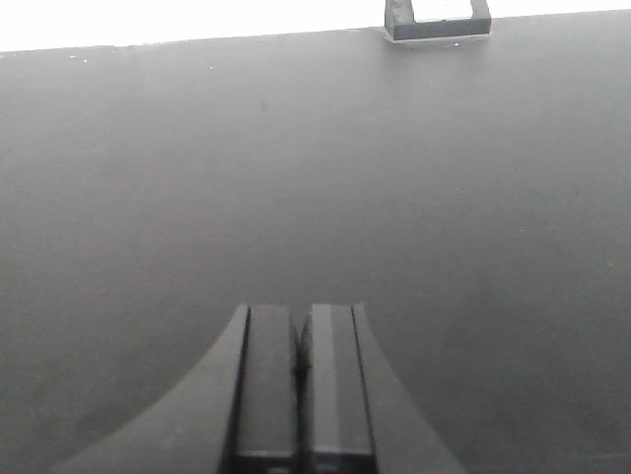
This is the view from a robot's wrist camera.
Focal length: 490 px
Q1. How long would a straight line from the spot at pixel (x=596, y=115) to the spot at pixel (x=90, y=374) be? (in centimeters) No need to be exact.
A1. 51

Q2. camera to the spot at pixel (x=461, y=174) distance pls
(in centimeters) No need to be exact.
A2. 41

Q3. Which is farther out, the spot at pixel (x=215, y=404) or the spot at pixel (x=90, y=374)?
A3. spot at pixel (x=90, y=374)

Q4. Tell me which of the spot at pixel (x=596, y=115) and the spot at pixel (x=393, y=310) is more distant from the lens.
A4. spot at pixel (x=596, y=115)

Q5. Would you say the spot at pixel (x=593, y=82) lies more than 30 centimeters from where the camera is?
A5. yes

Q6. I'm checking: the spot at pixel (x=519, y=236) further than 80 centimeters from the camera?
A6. no

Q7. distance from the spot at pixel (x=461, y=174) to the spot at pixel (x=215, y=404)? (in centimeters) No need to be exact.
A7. 37

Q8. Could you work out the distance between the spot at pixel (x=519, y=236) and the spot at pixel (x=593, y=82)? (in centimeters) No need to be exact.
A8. 33

